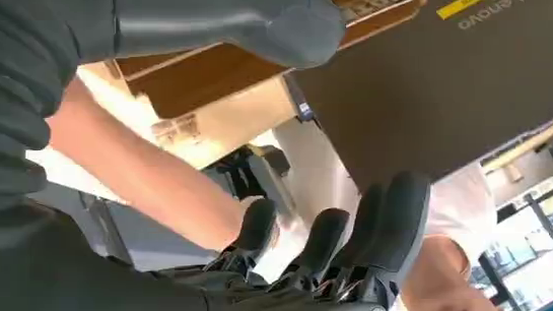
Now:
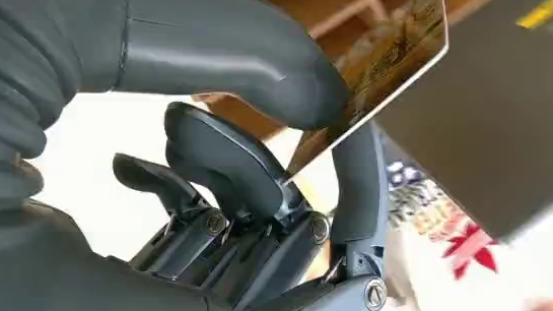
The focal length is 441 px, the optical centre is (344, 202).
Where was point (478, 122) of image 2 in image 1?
[384, 104]
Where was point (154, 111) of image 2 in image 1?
hidden
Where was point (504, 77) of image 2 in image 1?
[415, 64]
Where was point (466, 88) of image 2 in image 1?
[381, 68]
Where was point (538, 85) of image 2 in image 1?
[439, 79]
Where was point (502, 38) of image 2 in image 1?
[422, 23]
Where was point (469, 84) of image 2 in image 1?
[384, 65]
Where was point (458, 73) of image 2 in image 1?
[377, 51]
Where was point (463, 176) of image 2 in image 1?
[362, 152]
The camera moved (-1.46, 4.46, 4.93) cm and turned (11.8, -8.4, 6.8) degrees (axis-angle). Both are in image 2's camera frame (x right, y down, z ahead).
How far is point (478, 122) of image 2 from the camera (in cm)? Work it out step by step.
Match in image 1: (384, 104)
Lens distortion: small
Corrected for the turn = (384, 104) rotated by (-11.8, 8.4, -6.8) degrees = (442, 187)
Parallax in y = 187 - 122 = 65 px
Pixels from centre = 187 - 202 = -15 px
Depth = (focal length * move down - pixels from centre * move ahead) / parallax = (441 * 4.46 - (-15) * 4.93) / 65 = (1966.86 - (-73.95)) / 65 = 2040.81 / 65 = 31.4 cm
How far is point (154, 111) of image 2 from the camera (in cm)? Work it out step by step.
Match in image 1: hidden, so can't triangulate
Depth: about 36.1 cm
